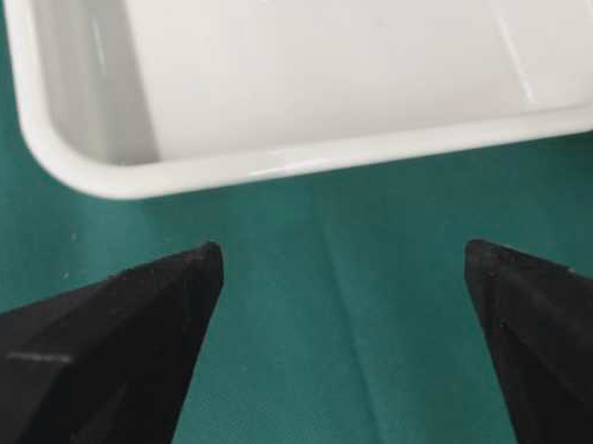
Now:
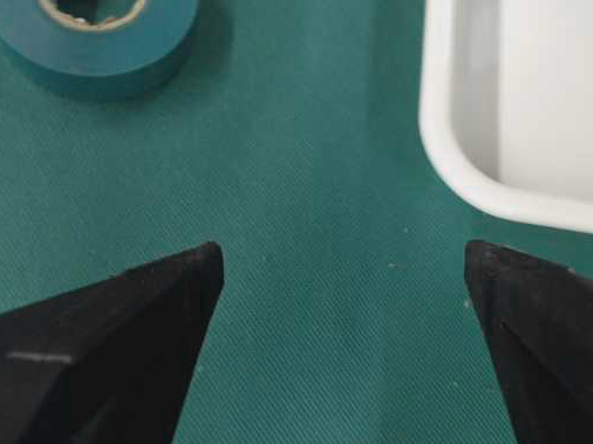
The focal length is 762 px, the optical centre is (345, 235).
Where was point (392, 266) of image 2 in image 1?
[67, 277]
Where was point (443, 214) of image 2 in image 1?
[111, 209]
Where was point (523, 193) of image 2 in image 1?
[149, 169]
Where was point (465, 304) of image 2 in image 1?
hidden
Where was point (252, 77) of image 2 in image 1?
out of view
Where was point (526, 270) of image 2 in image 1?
on the gripper
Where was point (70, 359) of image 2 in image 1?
on the gripper
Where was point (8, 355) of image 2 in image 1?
on the gripper
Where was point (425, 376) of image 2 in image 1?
hidden
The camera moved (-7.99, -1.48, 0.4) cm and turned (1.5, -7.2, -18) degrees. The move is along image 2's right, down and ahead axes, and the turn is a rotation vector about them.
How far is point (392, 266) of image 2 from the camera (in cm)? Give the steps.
In image 1: (67, 277)
Lens distortion: small
Without the rotation = (67, 277) rotated by (-1.5, 7.2, 18) degrees = (167, 225)
Shift in x = 167 - 392 = -225 px
Pixels from centre = 167 - 345 = -178 px
Depth = (focal length * move right - pixels from centre * move ahead) / shift = (762 * (-7.99) - (-178) * 0.4) / (-225) = (-6088.38 - (-71.2)) / (-225) = -6017.18 / (-225) = 26.7 cm
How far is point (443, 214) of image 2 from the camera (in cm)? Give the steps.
In image 1: (111, 209)
Lens distortion: small
Without the rotation = (111, 209) rotated by (-1.5, 7.2, 18) degrees = (227, 175)
Shift in x = 227 - 443 = -216 px
Pixels from centre = 227 - 345 = -118 px
Depth = (focal length * move right - pixels from centre * move ahead) / shift = (762 * (-7.99) - (-118) * 0.4) / (-216) = (-6088.38 - (-47.2)) / (-216) = -6041.18 / (-216) = 28.0 cm
